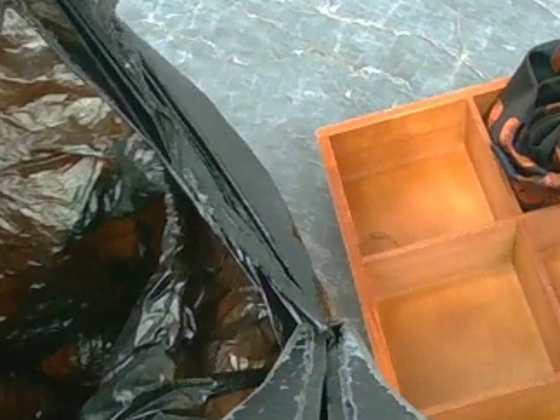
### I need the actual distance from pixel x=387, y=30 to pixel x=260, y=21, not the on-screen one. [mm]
92 mm

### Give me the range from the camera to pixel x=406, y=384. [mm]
381 mm

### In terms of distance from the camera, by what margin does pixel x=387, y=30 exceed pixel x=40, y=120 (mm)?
299 mm

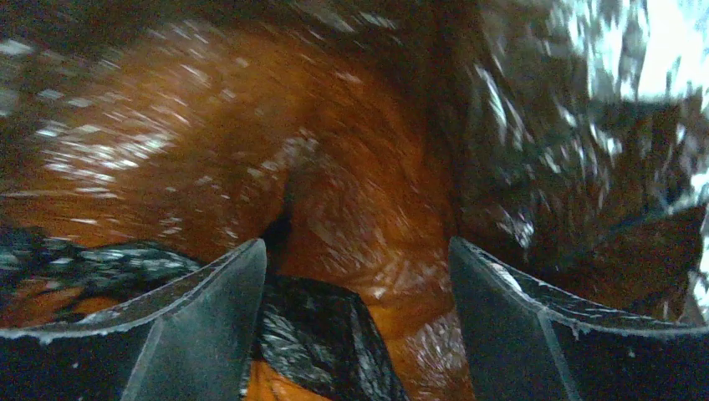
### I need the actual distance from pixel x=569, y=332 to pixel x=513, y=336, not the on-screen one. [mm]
23 mm

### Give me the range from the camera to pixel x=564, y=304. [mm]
80 mm

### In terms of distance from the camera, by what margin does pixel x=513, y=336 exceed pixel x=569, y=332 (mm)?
21 mm

